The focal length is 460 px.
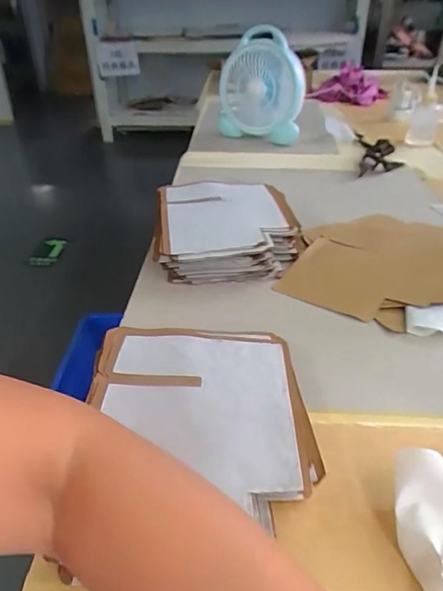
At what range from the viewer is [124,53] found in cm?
233.7

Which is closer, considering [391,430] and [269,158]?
[391,430]

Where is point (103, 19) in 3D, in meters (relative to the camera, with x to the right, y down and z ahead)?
(-0.559, -1.312, 2.175)

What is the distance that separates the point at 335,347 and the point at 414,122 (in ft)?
2.548

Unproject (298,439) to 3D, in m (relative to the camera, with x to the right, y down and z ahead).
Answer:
(0.068, 0.129, 0.408)

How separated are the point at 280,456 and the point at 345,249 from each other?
0.401 meters

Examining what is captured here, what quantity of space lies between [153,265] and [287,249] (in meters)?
0.199

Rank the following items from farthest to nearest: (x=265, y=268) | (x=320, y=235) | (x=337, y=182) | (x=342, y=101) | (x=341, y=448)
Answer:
(x=342, y=101), (x=337, y=182), (x=320, y=235), (x=265, y=268), (x=341, y=448)

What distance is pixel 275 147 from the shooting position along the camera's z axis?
3.502 feet

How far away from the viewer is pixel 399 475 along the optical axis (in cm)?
36.4

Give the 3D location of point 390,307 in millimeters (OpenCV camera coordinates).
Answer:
(217, 16, 589)

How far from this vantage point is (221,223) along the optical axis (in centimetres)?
76.7

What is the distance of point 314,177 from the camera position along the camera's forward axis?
98.7 centimetres

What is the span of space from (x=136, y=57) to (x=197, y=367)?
7.944 feet

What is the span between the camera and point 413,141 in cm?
107.5

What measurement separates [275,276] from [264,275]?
0.016 metres

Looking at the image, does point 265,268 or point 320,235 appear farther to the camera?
point 320,235

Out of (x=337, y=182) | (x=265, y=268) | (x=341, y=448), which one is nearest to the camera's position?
(x=341, y=448)

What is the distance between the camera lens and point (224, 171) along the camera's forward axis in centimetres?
100.9

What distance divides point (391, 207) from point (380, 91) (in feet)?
2.062

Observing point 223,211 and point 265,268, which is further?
point 223,211

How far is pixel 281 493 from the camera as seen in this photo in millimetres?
363

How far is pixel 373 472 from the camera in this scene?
398 mm
